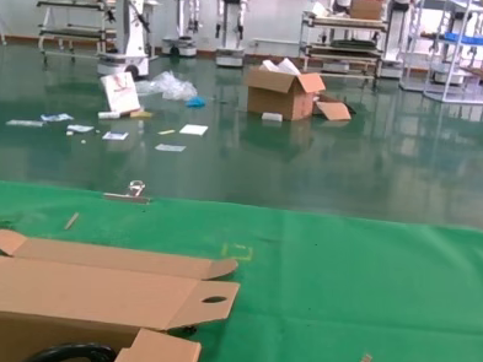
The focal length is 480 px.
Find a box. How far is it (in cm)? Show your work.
Pixel: (285, 93)
Opposite edges: (248, 91), (312, 98)
Apparent size = √((312 − 248)² + (98 − 91)²) = 64 px
Actual size ≈ 55.5 cm
Distance from the camera = focal length × actual size / apparent size = 480 × 55.5 / 64 = 416.2 cm
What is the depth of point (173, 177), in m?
2.921
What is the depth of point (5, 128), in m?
3.469
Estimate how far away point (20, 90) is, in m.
4.406
